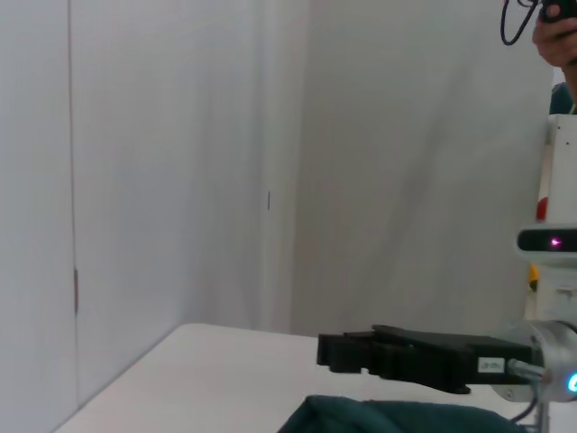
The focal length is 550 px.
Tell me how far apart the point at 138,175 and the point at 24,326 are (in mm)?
220

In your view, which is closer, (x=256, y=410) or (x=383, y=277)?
(x=256, y=410)

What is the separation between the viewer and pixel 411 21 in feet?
4.857

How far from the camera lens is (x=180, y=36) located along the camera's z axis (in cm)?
69.7

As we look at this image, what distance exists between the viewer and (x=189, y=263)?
31.38 inches

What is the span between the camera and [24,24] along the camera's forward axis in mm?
423

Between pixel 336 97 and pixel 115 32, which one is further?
pixel 336 97

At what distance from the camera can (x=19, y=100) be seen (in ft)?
1.394

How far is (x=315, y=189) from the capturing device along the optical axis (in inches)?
62.81

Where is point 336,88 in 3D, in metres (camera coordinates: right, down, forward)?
(0.151, -0.364, 1.538)

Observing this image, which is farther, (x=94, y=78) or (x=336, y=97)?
(x=336, y=97)

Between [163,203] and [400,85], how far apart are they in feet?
3.318

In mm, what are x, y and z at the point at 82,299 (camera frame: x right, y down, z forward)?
(-193, 77, 534)

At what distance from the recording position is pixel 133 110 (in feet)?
1.958

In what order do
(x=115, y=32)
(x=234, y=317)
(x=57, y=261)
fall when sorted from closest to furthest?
(x=57, y=261) < (x=115, y=32) < (x=234, y=317)

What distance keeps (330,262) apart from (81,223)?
116.3 cm

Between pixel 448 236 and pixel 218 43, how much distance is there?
984mm

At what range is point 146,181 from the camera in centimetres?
64.1

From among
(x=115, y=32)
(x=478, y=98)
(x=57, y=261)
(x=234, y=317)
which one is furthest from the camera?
(x=478, y=98)

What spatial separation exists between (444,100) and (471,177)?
22.5 centimetres

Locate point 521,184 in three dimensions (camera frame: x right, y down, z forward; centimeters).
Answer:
(65.5, -9.5, 151.9)

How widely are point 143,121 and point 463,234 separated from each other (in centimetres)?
116.4

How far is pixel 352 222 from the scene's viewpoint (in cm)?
159.8
